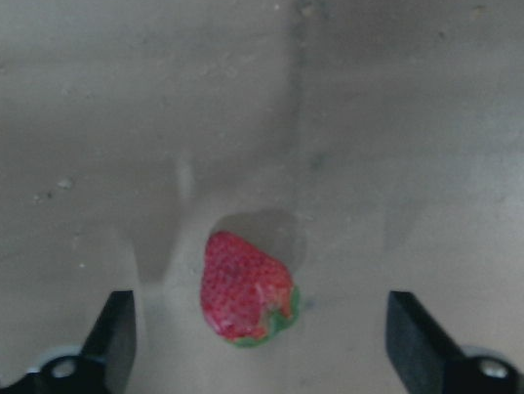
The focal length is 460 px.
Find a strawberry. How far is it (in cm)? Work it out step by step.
Position in the image: (243, 298)
Edge pixels: (203, 269), (291, 323)
Size in pixels = sqrt((291 - 203)^2 + (323 - 269)^2) = 103 px
Actual size: about 3.7 cm
Depth = focal length * actual size / size in pixels = 460 * 3.7 / 103 = 16.5 cm
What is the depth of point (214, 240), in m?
0.162
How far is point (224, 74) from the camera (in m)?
0.141
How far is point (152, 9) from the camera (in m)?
0.131
